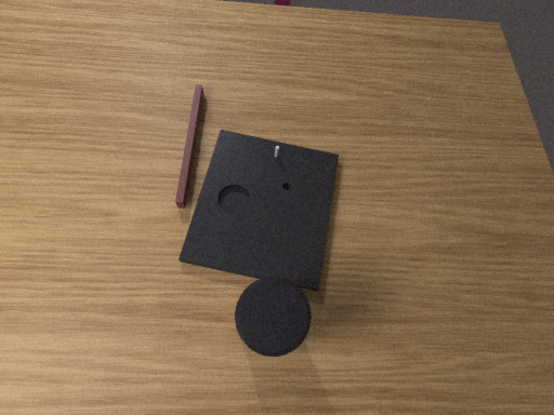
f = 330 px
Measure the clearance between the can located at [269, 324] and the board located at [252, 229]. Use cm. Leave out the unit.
1.6
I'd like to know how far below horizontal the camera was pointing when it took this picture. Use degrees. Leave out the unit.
67
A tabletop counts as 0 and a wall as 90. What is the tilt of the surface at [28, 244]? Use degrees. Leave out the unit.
0
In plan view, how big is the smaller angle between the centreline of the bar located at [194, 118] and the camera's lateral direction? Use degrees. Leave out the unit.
88
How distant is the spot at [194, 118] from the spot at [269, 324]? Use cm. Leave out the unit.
31.8
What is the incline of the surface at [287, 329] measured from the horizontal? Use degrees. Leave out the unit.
0
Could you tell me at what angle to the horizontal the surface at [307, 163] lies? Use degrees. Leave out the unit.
0
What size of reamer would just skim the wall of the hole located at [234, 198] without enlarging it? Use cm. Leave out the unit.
4.2
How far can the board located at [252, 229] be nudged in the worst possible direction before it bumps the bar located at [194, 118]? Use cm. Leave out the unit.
1.5
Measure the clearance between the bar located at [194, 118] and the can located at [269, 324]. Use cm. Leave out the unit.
14.7
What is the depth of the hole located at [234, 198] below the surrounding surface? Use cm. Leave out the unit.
0.8
